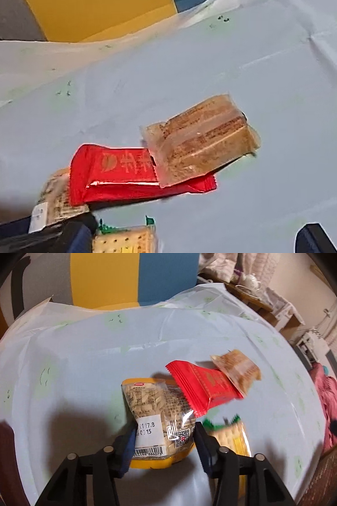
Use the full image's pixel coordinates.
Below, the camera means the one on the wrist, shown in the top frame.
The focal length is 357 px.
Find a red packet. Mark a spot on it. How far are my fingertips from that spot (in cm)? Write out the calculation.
Where the fingertips would meet: at (195, 229), depth ≈ 12.9 cm
Red packet: at (132, 174), depth ≈ 28.0 cm
Ahead = object depth - fingertip depth = 28.0 - 12.9 = 15.1 cm
Right of the fingertips ≈ -4.9 cm
Down from the fingertips ≈ -0.2 cm
Distance = √(ahead² + right² + down²) = √(15.1² + (-4.9)² + (-0.2)²) = 15.9 cm
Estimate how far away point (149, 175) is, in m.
0.28
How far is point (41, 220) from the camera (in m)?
0.28
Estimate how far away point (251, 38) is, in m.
0.38
